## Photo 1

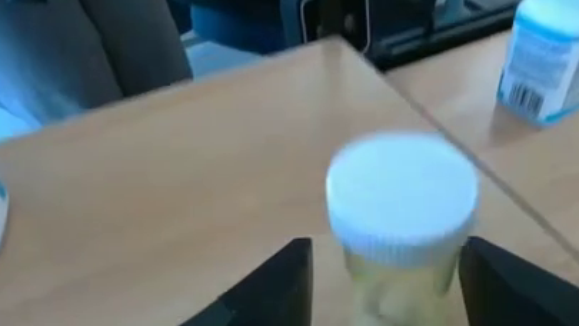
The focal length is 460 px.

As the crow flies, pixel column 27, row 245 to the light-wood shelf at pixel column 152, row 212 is 3.8 cm.
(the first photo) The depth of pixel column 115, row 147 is 19.0 cm.
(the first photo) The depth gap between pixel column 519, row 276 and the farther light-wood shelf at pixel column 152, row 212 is 8.3 cm.
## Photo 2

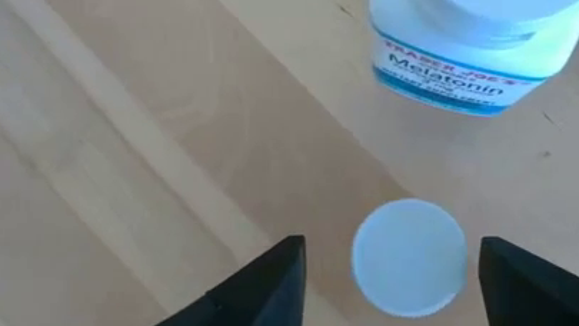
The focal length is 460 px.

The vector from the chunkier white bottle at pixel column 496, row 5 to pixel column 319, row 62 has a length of 9.1 cm.
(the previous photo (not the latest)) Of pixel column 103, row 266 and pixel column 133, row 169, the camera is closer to pixel column 103, row 266.
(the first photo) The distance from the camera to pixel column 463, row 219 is 7.5 cm.
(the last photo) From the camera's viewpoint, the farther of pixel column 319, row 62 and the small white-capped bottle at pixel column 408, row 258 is pixel column 319, row 62.
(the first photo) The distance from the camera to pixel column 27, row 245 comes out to 15.6 cm.
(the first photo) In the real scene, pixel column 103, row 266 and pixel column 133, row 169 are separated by 4.3 cm, point to point.
